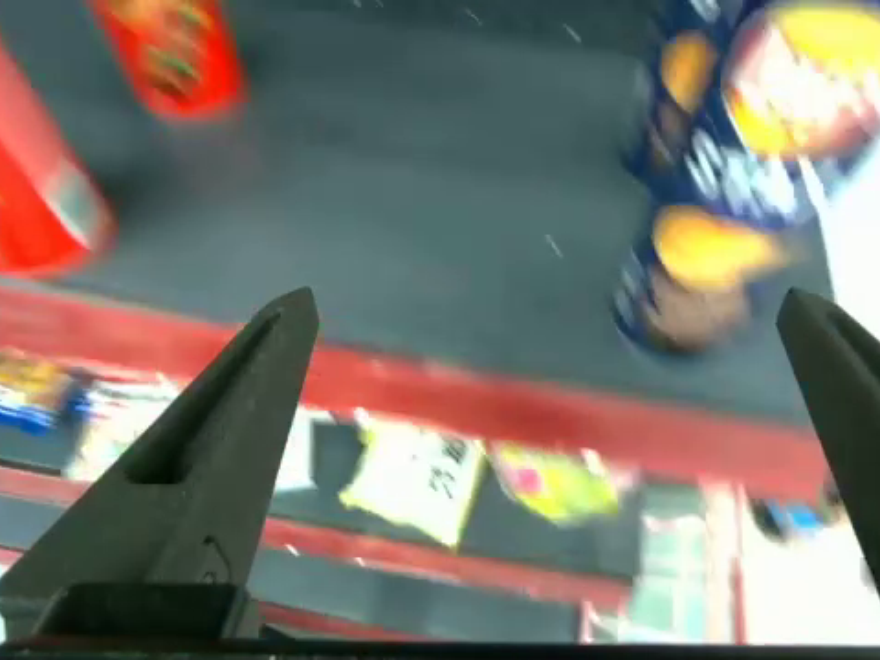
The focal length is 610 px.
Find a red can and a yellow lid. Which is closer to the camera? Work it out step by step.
Red can: pixel (173, 43), depth ≈ 34.9 cm
Yellow lid: pixel (714, 253), depth ≈ 23.4 cm
Depths: 23.4 < 34.9
Closer to the camera: yellow lid
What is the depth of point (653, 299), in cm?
26.9
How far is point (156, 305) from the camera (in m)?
0.30
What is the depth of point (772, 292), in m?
0.33
